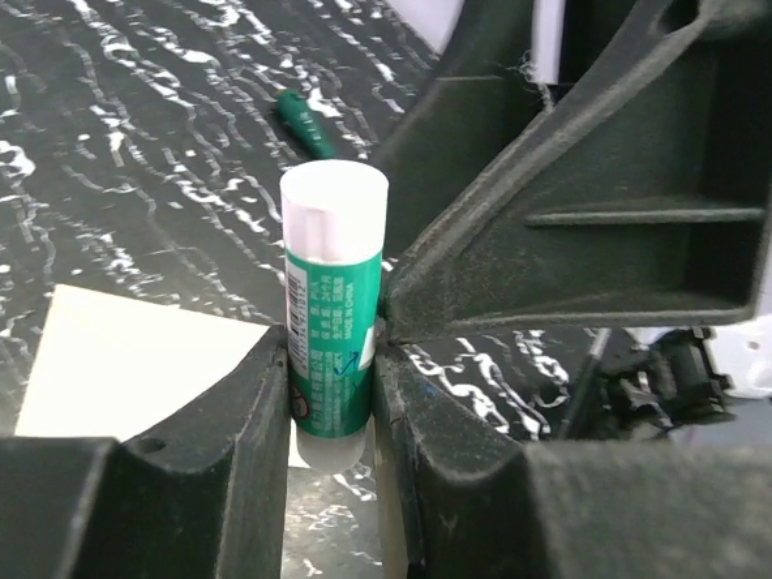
Please compute the straight-line distance between the glue stick at column 333, row 188 and the green screwdriver at column 295, row 112. Report lengths in millimetres. Spell it out.
four hundred ninety-five millimetres
For this image, determine the depth of the glue stick. Report lengths in millimetres. Spell it out.
ninety-eight millimetres
What would you say the width of the glue stick is? Report lengths in millimetres. Spell it out.
seventeen millimetres
From the camera, how far is the green screwdriver? Report lengths in millimetres. Spell it out.
five hundred seventy millimetres
